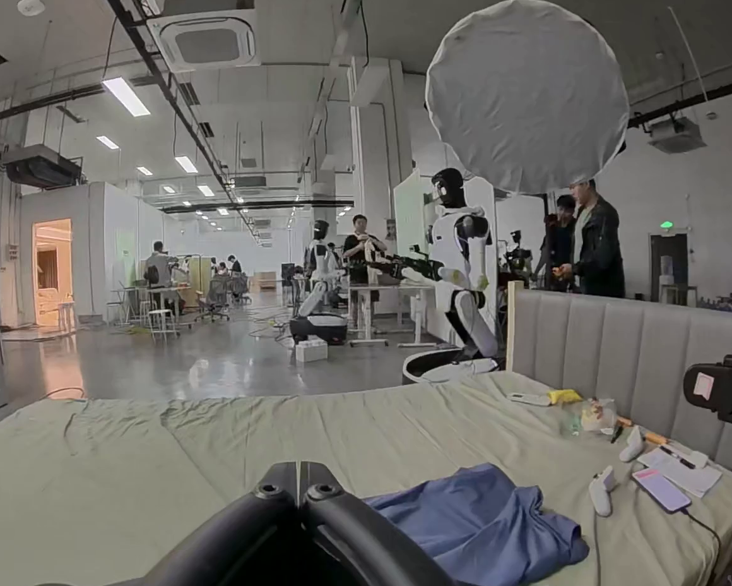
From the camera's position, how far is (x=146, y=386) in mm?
2684

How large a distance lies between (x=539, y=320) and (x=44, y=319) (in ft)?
26.191

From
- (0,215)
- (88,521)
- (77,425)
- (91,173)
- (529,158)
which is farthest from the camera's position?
(91,173)

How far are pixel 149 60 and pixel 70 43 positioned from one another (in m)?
2.683

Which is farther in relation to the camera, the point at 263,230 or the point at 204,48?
the point at 263,230

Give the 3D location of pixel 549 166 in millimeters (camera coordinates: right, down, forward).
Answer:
(799, -533, 1376)

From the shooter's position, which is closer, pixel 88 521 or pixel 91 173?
pixel 88 521

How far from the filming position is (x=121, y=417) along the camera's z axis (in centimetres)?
90.9

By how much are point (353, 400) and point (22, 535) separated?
103.8 cm

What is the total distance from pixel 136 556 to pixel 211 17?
3.678 m

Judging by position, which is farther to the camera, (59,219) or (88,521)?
(59,219)

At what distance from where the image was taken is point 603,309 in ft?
3.325

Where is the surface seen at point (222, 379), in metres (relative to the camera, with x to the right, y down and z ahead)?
(-1.290, 0.795, 3.019)

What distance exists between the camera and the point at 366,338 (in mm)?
4382

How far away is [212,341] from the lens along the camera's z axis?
15.414 ft

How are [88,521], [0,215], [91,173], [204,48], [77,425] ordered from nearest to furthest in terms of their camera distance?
1. [88,521]
2. [77,425]
3. [204,48]
4. [0,215]
5. [91,173]

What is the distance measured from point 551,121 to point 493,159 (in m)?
0.310

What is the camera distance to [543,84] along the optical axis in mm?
1145

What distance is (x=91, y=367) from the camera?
10.089 ft

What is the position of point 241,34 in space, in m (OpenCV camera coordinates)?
(-1.064, -2.516, 2.740)

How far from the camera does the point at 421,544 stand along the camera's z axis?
1.625 ft

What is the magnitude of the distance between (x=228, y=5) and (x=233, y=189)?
5484 mm

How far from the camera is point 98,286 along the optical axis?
5.684 m
